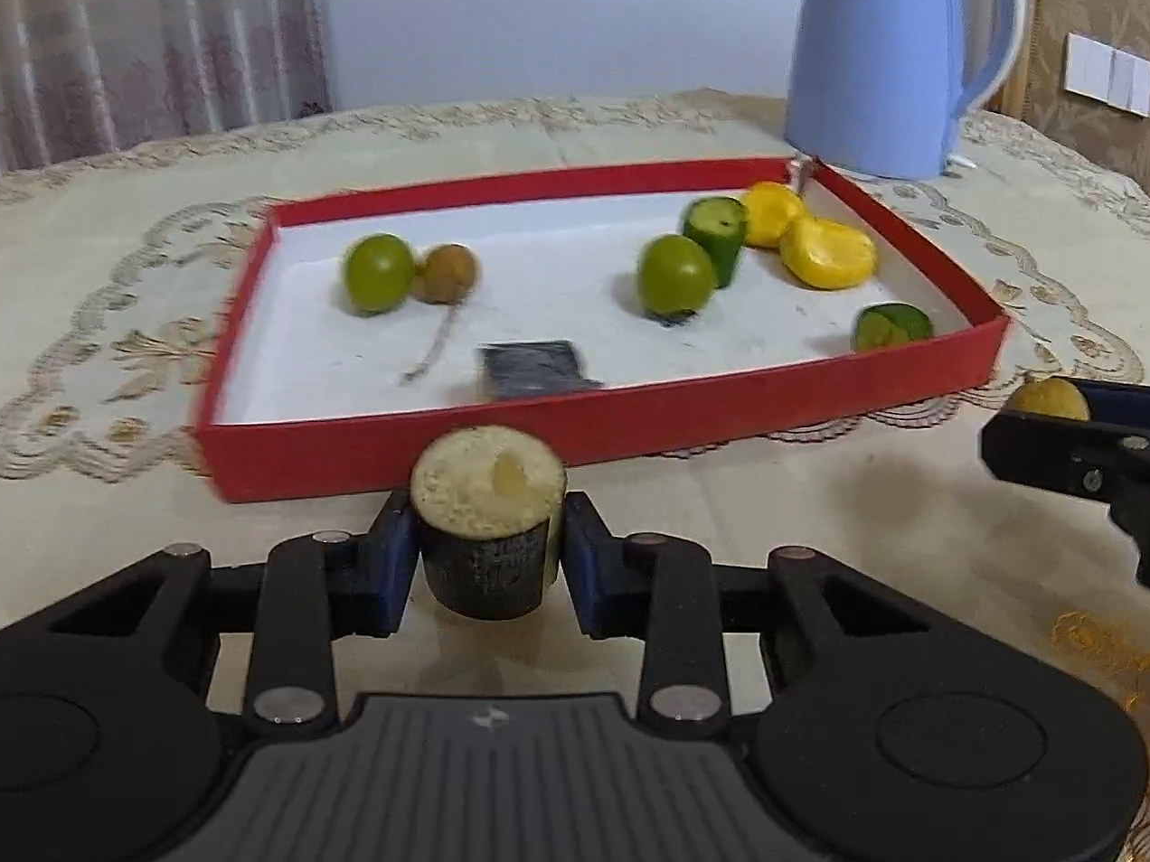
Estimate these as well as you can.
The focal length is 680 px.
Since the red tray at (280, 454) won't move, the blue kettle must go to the left in the image to meet it.
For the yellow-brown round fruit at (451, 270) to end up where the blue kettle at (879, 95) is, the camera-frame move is 12 inches to the right, 6 inches up and 5 inches forward.
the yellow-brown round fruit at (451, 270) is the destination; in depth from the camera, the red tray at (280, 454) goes farther
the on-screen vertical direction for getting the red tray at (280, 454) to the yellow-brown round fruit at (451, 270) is up
